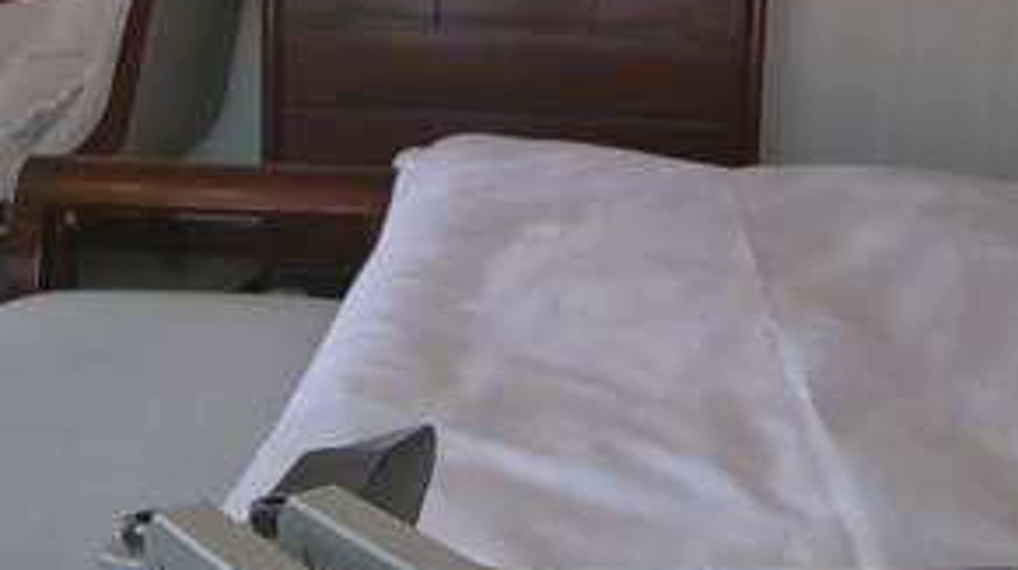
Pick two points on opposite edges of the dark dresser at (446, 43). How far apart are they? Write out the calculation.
Real size ≈ 112.5 cm
Endpoints: (264, 43), (764, 43)
Size in the image = 764 - 264 = 500 px
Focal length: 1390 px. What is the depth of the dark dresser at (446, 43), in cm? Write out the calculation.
Depth = focal length * real size / size in the image = 1390 * 112.5 / 500 = 312.8 cm
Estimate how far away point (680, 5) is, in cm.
314.4
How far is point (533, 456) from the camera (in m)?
0.705
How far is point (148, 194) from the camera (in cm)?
165.3
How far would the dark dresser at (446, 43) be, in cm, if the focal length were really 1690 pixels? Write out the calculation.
Depth = focal length * real size / size in the image = 1690 * 112.5 / 500 = 380.2 cm
